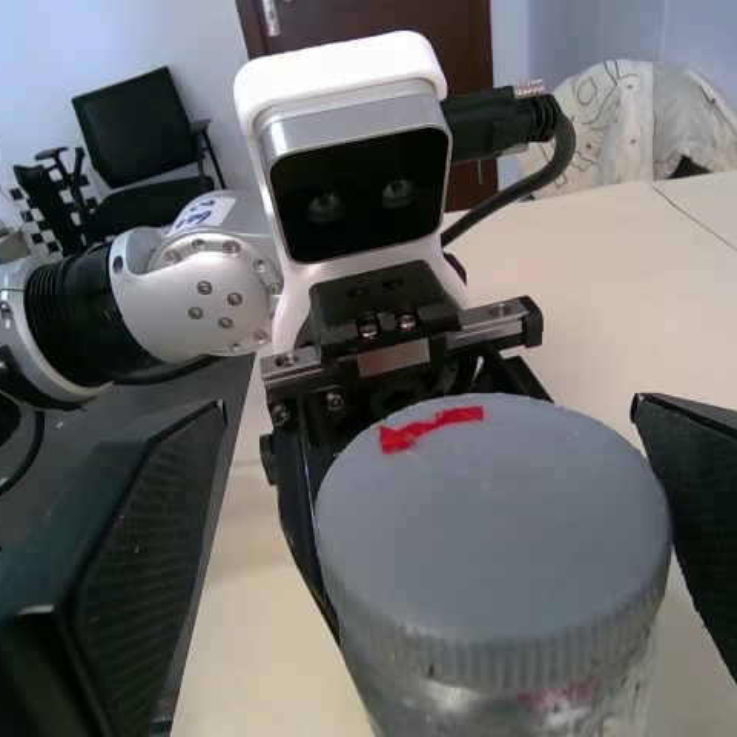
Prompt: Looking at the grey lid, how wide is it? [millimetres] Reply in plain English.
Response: A grasp on the grey lid requires a jaw opening of about 44 millimeters.

